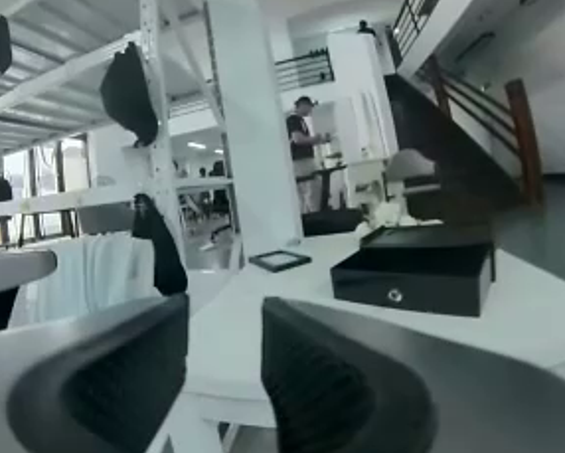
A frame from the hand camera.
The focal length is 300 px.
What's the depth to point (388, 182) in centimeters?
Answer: roughly 281.3 cm
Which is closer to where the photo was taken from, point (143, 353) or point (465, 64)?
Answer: point (143, 353)
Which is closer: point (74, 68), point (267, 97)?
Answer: point (74, 68)
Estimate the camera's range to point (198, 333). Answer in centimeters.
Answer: roughly 46.4 cm
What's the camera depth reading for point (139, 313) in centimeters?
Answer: roughly 9.3 cm
